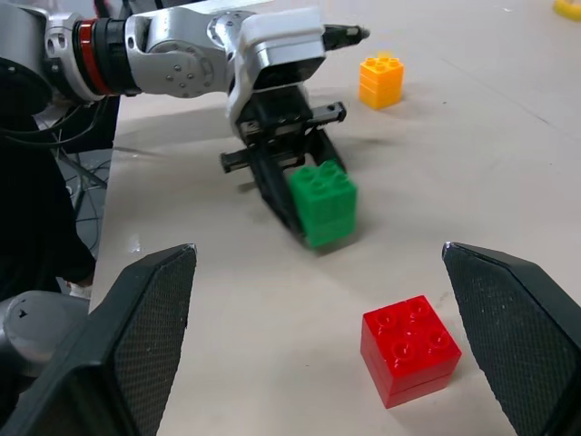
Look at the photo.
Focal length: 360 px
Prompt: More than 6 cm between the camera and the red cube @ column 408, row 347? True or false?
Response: true

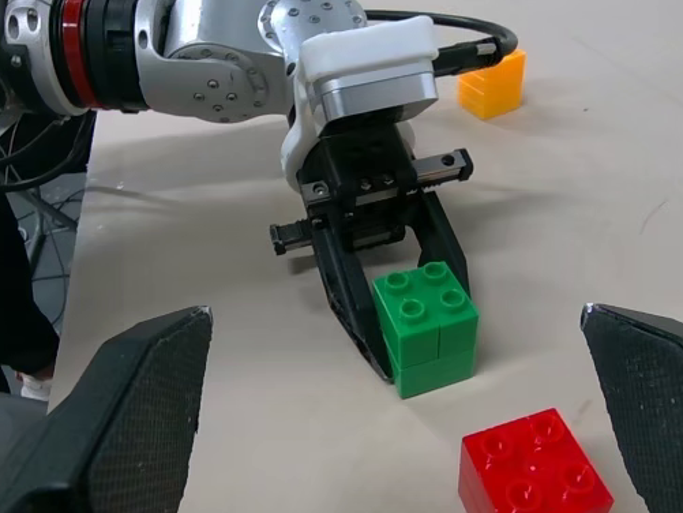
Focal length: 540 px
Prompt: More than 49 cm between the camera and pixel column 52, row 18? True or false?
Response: false

